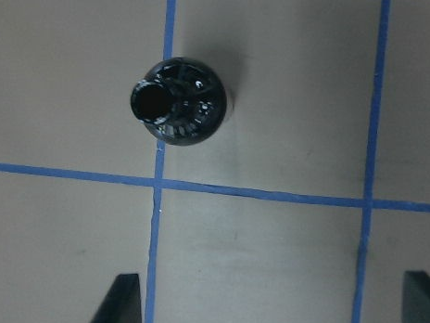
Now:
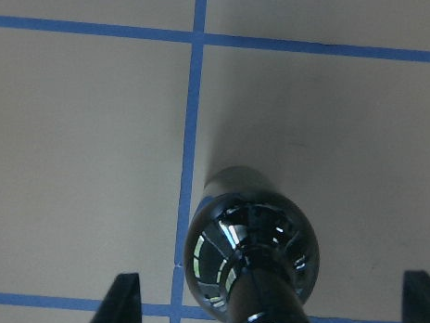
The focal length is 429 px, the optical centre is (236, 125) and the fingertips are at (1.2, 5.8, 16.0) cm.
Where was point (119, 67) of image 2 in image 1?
out of view
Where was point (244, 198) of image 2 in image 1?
[182, 60]
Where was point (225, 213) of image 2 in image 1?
[163, 69]
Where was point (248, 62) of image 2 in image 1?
out of view
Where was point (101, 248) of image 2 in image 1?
[102, 134]
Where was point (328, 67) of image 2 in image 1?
out of view
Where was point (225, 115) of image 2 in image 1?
[194, 35]
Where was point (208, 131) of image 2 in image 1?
[181, 47]
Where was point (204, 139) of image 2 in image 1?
[178, 53]
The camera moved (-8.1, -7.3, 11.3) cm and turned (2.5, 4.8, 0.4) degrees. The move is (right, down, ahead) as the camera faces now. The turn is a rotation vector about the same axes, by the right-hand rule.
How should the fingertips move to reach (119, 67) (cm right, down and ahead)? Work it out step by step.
In image 1: out of view, so can't triangulate
Depth ≈ 37.2 cm
Right of the camera = (x - centre x) × depth / focal length = (119 - 236) × 37.2 / 429 = -10.1 cm
Down from the camera = (y - centre y) × depth / focal length = (67 - 125) × 37.2 / 429 = -5.0 cm
From the fingertips = (right, down, depth) - fingertips = (-10.1, -5.0, 37.2) - (1.2, 5.8, 16.0) = (-11.3, -10.8, 21.2) cm
Between the fingers? no
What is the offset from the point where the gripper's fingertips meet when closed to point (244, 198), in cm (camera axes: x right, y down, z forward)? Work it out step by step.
In image 1: (182, 60)
Lens distortion: small
With the camera's turn undone = (182, 60) rotated by (-2.5, -4.8, -0.4) degrees = (145, 79)
Shift in y = 79 - 198 = -119 px
Pixels from centre = 79 - 125 = -46 px
Depth = (focal length × move down - pixels from centre × move ahead) / shift = (429 × (-7.3) - (-46) × 11.3) / (-119) = (-3131.7 - (-519.8)) / (-119) = -2611.9 / (-119) = 21.9 cm
Right of the camera = (x - centre x) × depth / focal length = (244 - 236) × 21.9 / 429 = 0.4 cm
Down from the camera = (y - centre y) × depth / focal length = (198 - 125) × 21.9 / 429 = 3.7 cm
From the fingertips = (right, down, depth) - fingertips = (0.4, 3.7, 21.9) - (1.2, 5.8, 16.0) = (-0.8, -2.1, 5.9) cm
Between the fingers? no
